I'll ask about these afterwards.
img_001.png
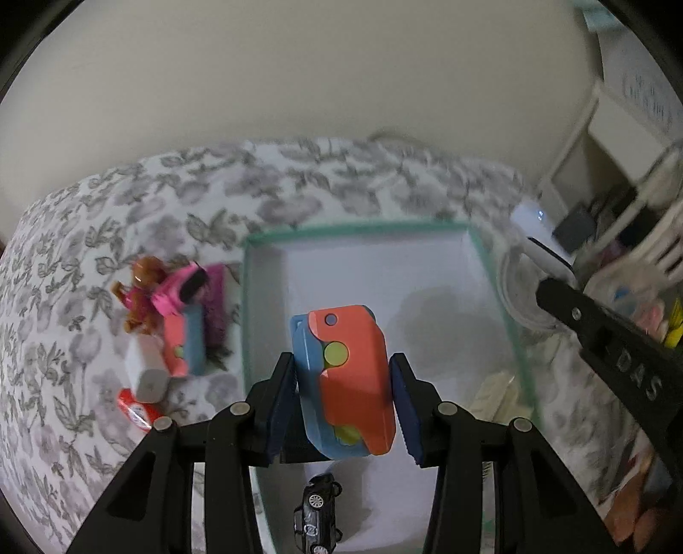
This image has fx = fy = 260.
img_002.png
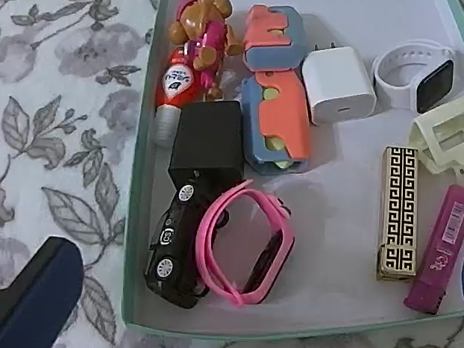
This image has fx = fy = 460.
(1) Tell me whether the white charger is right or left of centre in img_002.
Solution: Right.
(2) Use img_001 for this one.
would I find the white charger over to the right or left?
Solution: Left.
